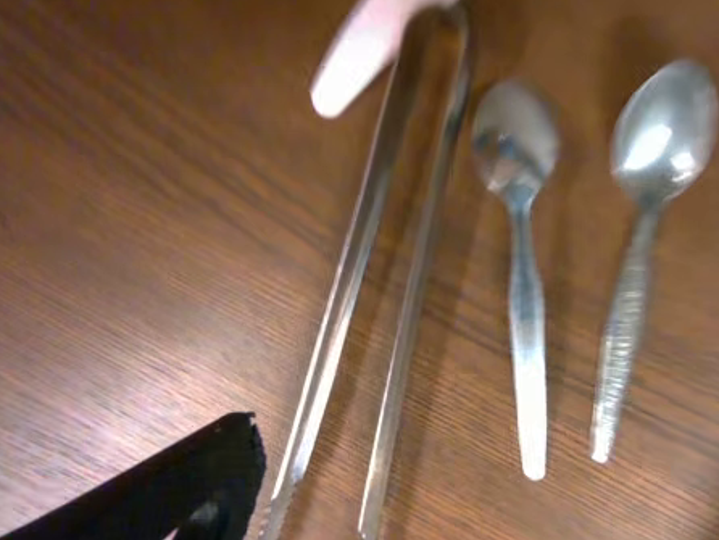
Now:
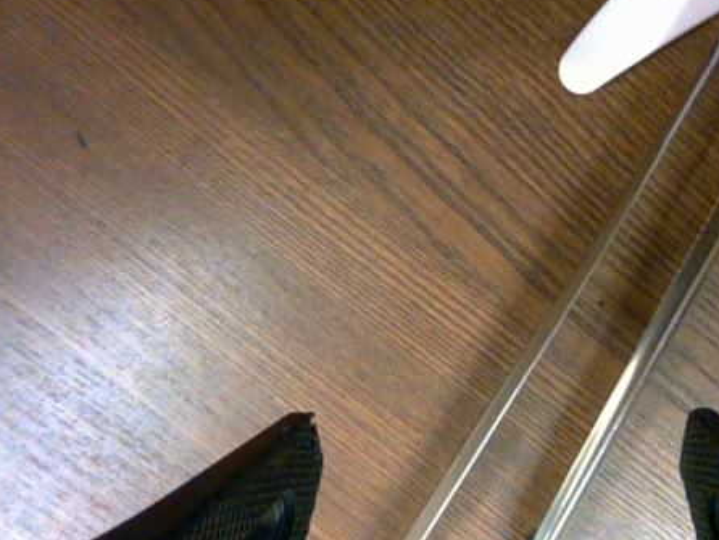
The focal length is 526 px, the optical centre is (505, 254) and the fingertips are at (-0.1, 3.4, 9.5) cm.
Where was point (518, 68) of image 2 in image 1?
[292, 108]
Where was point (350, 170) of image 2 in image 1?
[193, 203]
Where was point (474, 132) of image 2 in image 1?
[272, 159]
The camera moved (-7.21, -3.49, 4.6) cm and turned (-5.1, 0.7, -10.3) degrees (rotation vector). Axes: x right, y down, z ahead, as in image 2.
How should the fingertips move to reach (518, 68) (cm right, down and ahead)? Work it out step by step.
Match in image 1: (292, 108)
Lens distortion: small
Corrected for the turn = (292, 108) rotated by (5.1, -0.7, 10.3) degrees = (312, 17)
Parallax in x = 312 - 518 = -206 px
Pixels from centre = 312 - 505 = -193 px
Depth = (focal length * move right - pixels from centre * move ahead) / parallax = (526 * (-7.21) - (-193) * 4.6) / (-206) = (-3792.46 - (-887.8)) / (-206) = -2904.66 / (-206) = 14.1 cm
Right of the camera = (x - centre x) * depth / focal length = (518 - 505) * 14.1 / 526 = 0.3 cm
Down from the camera = (y - centre y) * depth / focal length = (68 - 254) * 14.1 / 526 = -5.0 cm
From the fingertips = (right, down, depth) - fingertips = (0.3, -5.0, 14.1) - (-0.1, 3.4, 9.5) = (0.4, -8.4, 4.6) cm
Would closing now pinch that exact spot? no
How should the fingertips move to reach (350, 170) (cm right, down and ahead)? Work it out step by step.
Match in image 1: (193, 203)
Lens distortion: small
Corrected for the turn = (193, 203) rotated by (5.1, -0.7, 10.3) degrees = (197, 98)
Parallax in x = 197 - 350 = -153 px
Pixels from centre = 197 - 505 = -308 px
Depth = (focal length * move right - pixels from centre * move ahead) / parallax = (526 * (-7.21) - (-308) * 4.6) / (-153) = (-3792.46 - (-1416.8)) / (-153) = -2375.66 / (-153) = 15.5 cm
Right of the camera = (x - centre x) * depth / focal length = (350 - 505) * 15.5 / 526 = -4.6 cm
Down from the camera = (y - centre y) * depth / focal length = (170 - 254) * 15.5 / 526 = -2.5 cm
From the fingertips = (right, down, depth) - fingertips = (-4.6, -2.5, 15.5) - (-0.1, 3.4, 9.5) = (-4.5, -5.9, 6.0) cm
Would closing now pinch that exact spot? no
